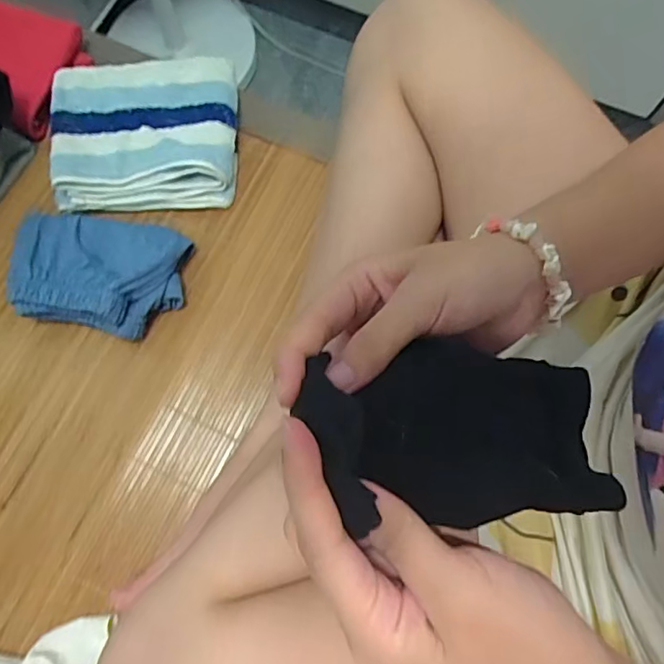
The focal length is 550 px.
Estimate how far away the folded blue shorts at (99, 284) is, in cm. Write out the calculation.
Endpoints: (9, 260), (184, 291)
Real size ≈ 16.3 cm
Size in the image = √((184 - 9)² + (291 - 260)²) = 178 px
Distance = focal length × real size / size in the image = 550 × 16.3 / 178 = 50.4 cm
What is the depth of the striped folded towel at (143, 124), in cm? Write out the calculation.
Endpoints: (50, 133), (238, 133)
Real size ≈ 18.7 cm
Size in the image = 238 - 50 = 188 px
Distance = focal length × real size / size in the image = 550 × 18.7 / 188 = 54.7 cm
